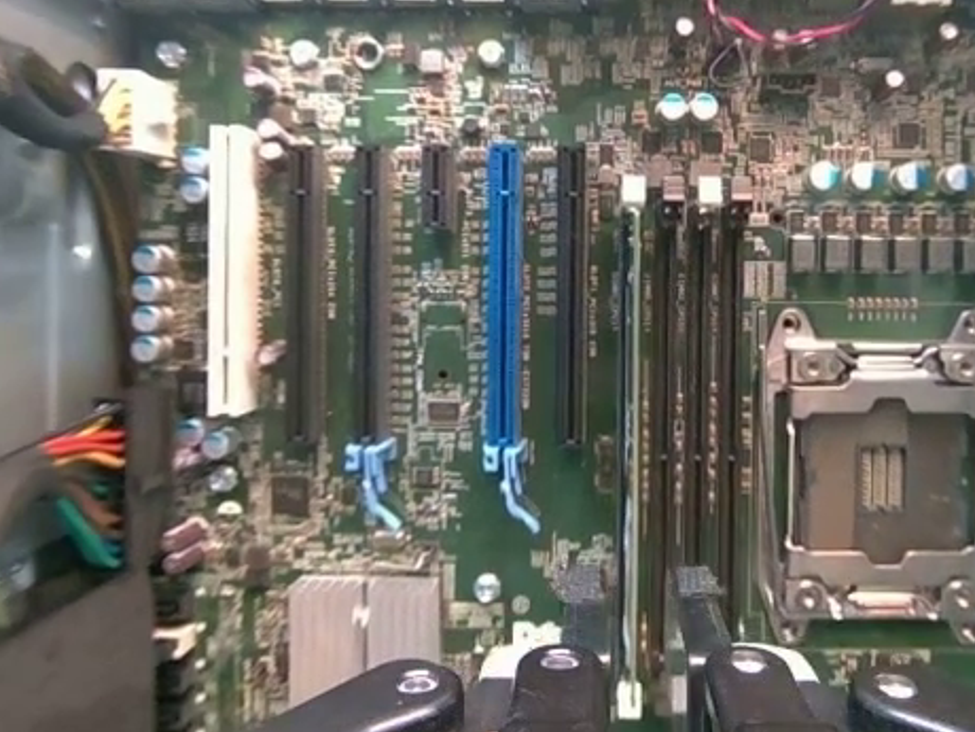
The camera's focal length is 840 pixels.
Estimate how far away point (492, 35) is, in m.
0.263
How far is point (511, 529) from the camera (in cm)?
26.1
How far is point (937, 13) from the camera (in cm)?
24.1
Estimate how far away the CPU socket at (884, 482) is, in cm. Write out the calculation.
Physical span ≈ 8.5 cm
Edge pixels: (883, 617), (886, 341)
Span in the image = √((886 - 883)² + (617 - 341)²) = 276 px
Distance = focal length · physical span / span in the image = 840 · 8.5 / 276 = 25.9 cm
